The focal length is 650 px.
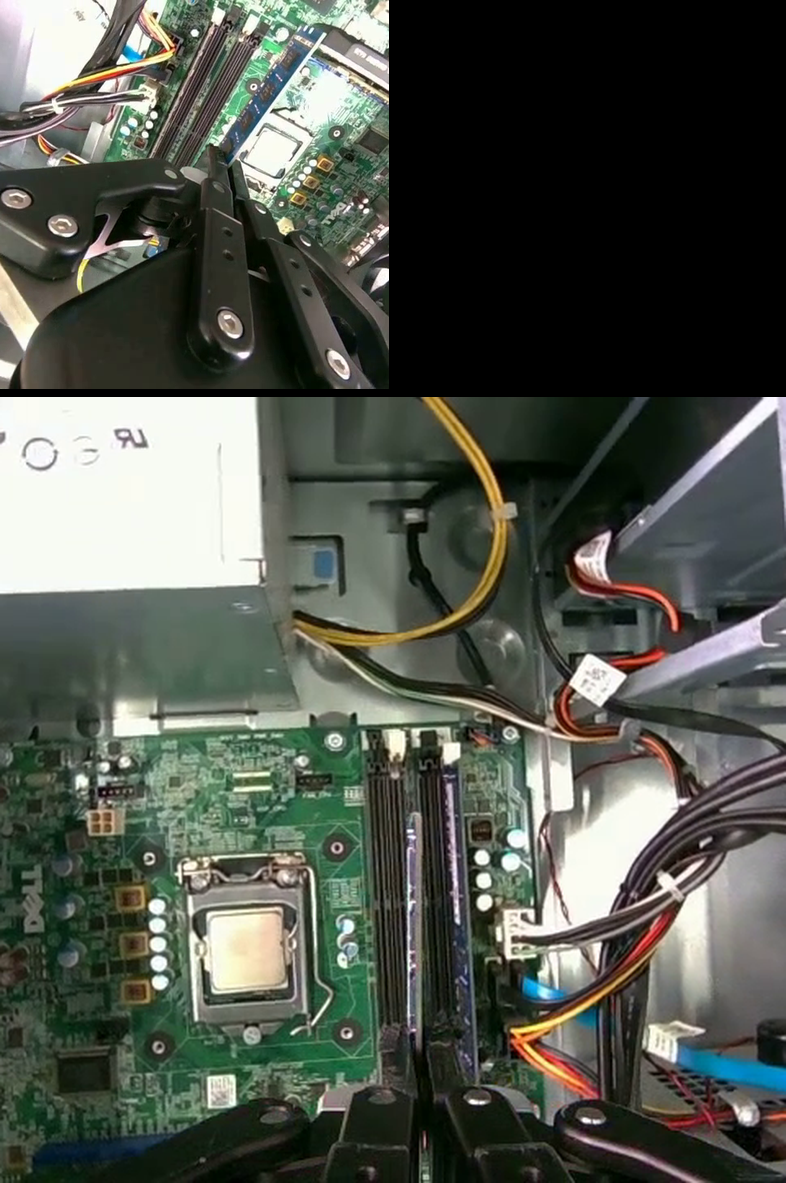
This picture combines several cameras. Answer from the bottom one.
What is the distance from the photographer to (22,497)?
120 millimetres

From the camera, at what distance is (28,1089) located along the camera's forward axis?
249 millimetres

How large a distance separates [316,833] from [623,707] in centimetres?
12.6

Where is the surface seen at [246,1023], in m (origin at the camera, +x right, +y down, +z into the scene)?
(-0.058, 0.093, 0.255)

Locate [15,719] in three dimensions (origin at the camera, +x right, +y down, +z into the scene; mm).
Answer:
(-153, -28, 257)

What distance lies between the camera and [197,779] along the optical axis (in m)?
0.261

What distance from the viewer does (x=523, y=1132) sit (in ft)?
0.294

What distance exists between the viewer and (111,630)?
5.79 inches

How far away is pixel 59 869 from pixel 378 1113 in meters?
0.196

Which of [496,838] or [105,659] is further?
[496,838]

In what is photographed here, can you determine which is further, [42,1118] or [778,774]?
[42,1118]

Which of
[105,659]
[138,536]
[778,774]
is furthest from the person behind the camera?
[778,774]

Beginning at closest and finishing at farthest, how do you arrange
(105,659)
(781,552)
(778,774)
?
(105,659)
(778,774)
(781,552)

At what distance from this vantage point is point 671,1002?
293mm

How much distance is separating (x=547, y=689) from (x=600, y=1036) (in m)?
0.141

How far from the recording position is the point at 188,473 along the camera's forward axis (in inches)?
4.86

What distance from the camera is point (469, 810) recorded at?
26.9 centimetres

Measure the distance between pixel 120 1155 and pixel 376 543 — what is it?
0.883 feet

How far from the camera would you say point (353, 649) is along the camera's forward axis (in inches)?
10.17

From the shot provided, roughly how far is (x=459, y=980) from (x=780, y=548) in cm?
19.2

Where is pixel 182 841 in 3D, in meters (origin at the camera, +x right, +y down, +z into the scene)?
(-0.085, 0.021, 0.259)

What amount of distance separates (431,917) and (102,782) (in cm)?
14.2

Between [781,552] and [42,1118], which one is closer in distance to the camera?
[781,552]
